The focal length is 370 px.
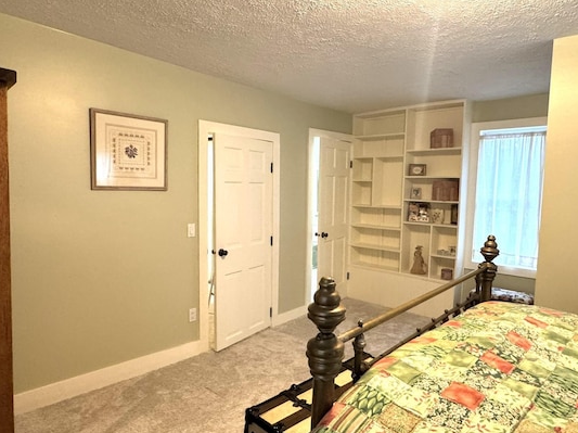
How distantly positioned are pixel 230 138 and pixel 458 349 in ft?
8.56

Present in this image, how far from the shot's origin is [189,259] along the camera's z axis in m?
3.17

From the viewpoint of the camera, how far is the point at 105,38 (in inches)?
98.7

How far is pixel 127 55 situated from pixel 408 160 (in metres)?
3.11

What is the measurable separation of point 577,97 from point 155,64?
290 cm

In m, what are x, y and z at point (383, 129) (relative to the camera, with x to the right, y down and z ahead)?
(1.25, -1.14, 4.76)

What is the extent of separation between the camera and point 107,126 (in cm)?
266

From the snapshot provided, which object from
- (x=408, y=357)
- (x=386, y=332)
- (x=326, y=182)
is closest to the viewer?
(x=408, y=357)

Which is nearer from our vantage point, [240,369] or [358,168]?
[240,369]

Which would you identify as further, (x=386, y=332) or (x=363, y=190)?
(x=363, y=190)

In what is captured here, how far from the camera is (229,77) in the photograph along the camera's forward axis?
323 centimetres

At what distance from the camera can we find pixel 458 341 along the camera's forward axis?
4.73 ft

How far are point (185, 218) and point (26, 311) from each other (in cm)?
122

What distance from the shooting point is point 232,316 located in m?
3.45

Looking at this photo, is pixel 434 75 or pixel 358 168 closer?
pixel 434 75

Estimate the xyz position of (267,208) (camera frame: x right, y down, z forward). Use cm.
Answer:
(-22, -8, 378)

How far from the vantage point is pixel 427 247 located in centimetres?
437

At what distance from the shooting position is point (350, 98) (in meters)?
3.88

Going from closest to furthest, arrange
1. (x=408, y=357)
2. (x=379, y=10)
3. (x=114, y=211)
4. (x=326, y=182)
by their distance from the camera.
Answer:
(x=408, y=357) < (x=379, y=10) < (x=114, y=211) < (x=326, y=182)

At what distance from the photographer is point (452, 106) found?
4.07 m

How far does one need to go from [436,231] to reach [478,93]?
5.18 feet

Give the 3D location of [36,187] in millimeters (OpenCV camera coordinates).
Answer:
(-1580, -182, 2400)

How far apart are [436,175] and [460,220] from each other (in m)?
0.66
